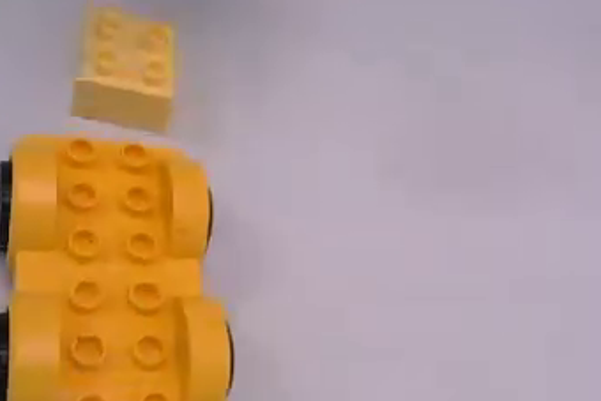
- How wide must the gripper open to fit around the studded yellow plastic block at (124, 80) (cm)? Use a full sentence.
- The span of the studded yellow plastic block at (124, 80) from edge to edge is 3.1 cm.
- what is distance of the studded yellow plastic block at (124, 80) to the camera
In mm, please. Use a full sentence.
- In camera coordinates, the studded yellow plastic block at (124, 80) has a depth of 235 mm.
